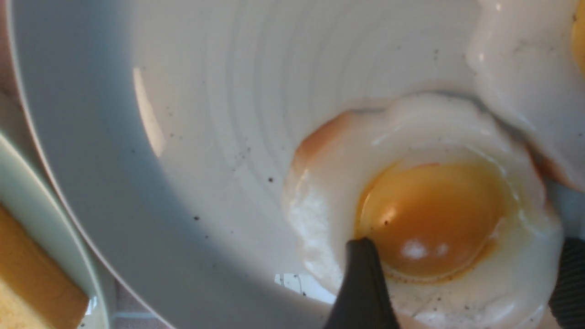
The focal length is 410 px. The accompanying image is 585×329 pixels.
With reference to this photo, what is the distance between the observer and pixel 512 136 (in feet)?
0.344

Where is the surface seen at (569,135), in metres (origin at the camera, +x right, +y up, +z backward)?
(0.066, 0.009, -0.103)

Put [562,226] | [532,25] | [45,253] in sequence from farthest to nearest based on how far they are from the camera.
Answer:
1. [45,253]
2. [562,226]
3. [532,25]

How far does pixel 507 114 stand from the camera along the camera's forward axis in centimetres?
10.3

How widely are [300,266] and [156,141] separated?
0.058 m

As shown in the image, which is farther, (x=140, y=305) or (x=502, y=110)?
(x=140, y=305)

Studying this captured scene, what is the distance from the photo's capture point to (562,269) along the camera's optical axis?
0.104 metres

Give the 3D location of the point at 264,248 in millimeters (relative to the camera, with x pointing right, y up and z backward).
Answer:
(-12, -24, -131)

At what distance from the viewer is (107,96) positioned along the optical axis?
11.2 cm

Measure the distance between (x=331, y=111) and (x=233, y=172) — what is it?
0.112 feet

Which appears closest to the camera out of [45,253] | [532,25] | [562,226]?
[532,25]

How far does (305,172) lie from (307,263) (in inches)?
1.21

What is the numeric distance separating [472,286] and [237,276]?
0.234 ft

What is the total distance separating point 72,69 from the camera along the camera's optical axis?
0.350 ft

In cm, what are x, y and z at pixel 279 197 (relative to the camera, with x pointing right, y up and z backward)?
(-0.6, -0.7, -12.1)

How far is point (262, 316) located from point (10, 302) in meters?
0.078

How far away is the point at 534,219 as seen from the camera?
0.367 ft

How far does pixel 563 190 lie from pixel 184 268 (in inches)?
4.35

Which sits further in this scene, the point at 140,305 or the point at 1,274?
the point at 140,305

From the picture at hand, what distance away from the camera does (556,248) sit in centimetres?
11.5

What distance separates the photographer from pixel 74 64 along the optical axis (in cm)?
10.6

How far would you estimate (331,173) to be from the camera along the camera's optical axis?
11.2cm

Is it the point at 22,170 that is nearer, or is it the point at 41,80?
the point at 41,80
